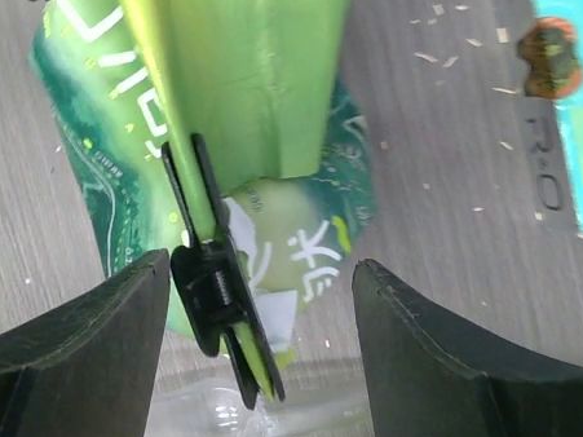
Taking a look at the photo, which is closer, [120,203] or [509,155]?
[120,203]

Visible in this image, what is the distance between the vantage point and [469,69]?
342 millimetres

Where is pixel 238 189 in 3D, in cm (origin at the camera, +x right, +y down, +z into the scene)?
(-2.2, -1.2, 20.4)

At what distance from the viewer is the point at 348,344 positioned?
0.358 metres

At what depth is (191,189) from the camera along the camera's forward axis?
0.157 m

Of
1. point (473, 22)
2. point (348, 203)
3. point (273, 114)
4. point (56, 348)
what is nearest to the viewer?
point (56, 348)

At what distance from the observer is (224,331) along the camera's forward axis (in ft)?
0.544

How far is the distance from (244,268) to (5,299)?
24.0cm

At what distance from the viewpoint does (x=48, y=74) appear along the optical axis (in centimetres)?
20.5

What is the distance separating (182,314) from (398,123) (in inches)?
8.32

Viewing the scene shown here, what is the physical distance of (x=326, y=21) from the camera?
196mm

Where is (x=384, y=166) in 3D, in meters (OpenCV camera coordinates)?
(0.063, -0.036, 0.347)

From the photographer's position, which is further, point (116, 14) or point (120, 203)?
point (120, 203)

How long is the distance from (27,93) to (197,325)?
258mm

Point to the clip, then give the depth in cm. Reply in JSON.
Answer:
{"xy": [219, 288], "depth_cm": 16.2}

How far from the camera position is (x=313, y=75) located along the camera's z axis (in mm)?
201

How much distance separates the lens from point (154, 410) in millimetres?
358

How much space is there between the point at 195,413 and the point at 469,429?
1.067 ft
